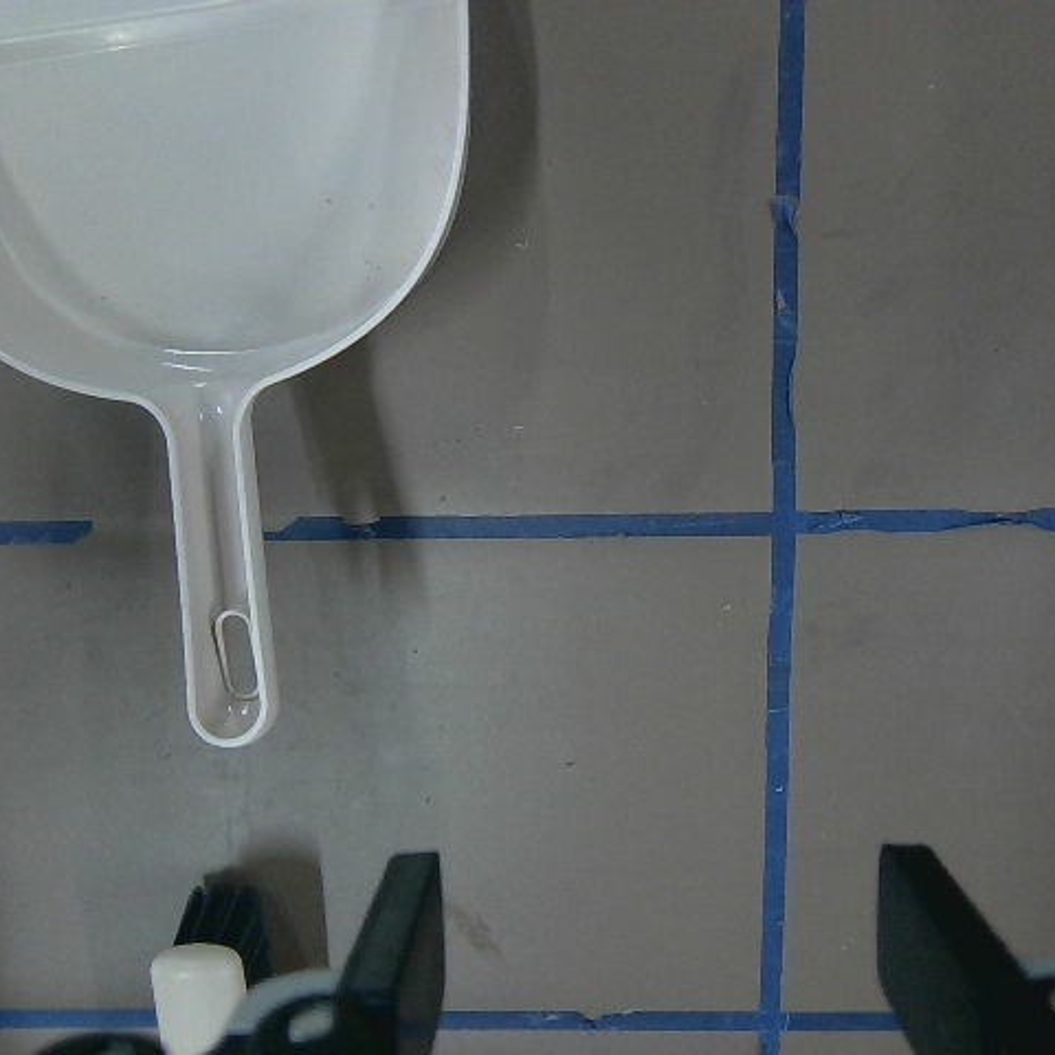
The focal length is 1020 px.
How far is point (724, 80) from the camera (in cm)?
41.0
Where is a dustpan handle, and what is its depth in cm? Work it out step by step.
Location: (227, 625)
Opposite edges: (201, 390), (235, 747)
Size in the image = √((235 − 201)² + (747 − 390)²) = 359 px
Physical size ≈ 12.9 cm
Distance from the camera = focal length × physical size ÷ size in the image = 1020 × 12.9 ÷ 359 = 36.7 cm
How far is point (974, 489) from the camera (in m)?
0.44
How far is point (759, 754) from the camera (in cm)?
46.0
